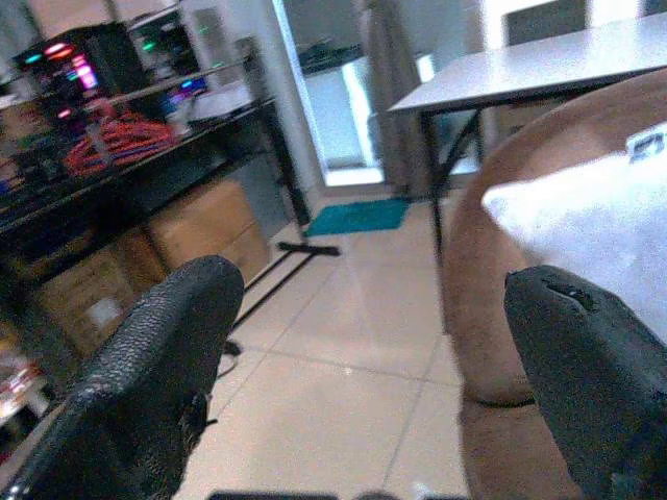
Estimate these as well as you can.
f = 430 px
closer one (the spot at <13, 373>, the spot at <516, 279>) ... The spot at <516, 279>
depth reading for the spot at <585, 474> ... 0.073 m
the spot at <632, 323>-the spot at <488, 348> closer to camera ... The spot at <632, 323>
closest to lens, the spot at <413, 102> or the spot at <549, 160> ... The spot at <549, 160>
